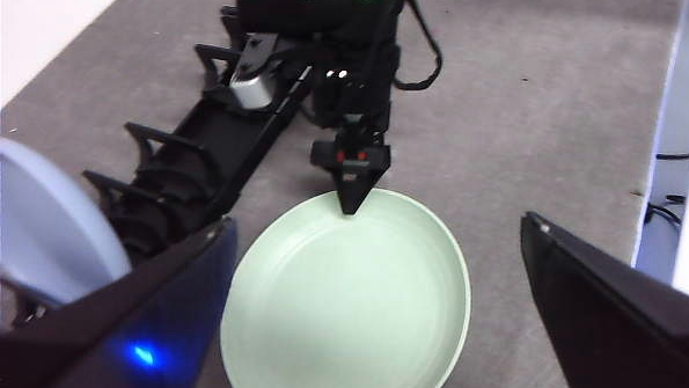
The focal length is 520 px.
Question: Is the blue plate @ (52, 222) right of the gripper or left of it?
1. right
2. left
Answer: 2.

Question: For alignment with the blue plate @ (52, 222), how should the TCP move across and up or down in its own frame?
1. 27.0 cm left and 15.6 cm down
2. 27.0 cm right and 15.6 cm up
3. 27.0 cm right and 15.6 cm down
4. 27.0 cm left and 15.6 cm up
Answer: 1.

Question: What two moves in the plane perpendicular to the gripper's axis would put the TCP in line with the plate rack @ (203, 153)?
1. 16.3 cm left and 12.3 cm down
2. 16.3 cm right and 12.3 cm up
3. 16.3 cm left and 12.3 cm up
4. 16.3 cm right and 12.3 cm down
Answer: 1.

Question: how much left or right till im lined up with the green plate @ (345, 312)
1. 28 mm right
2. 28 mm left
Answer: 2.

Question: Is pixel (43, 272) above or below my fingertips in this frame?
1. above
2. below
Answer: 2.

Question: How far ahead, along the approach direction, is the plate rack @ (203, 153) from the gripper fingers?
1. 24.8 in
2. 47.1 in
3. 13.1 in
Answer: 3.

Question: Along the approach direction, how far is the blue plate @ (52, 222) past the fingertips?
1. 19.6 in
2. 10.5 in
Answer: 2.

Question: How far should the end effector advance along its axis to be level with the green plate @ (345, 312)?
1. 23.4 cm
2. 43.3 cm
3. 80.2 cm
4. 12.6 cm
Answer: 1.

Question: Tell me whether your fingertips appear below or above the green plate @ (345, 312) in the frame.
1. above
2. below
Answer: 1.

